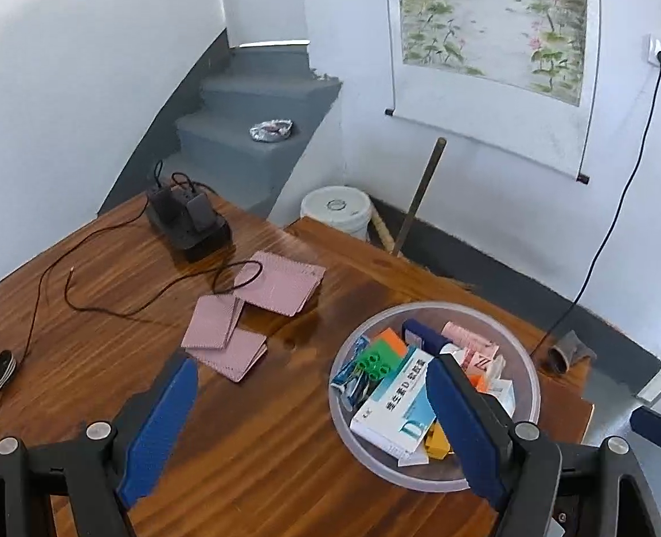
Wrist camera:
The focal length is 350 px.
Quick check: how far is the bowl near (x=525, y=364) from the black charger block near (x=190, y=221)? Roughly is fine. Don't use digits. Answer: Fifty-three centimetres.
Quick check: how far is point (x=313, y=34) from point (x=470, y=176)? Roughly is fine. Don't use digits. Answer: Ninety-two centimetres.
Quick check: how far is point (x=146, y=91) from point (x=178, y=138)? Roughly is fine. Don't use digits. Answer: Thirty-six centimetres.
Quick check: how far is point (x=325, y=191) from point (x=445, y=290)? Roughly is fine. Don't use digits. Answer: Eighty-three centimetres.
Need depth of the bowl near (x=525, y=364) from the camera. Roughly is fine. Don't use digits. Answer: Thirty-four centimetres.
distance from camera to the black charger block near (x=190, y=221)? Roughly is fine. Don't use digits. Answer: Fifty-four centimetres.
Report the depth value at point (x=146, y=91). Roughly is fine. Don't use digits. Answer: One hundred fifty-eight centimetres.
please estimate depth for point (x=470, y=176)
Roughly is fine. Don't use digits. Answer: One hundred eighteen centimetres.
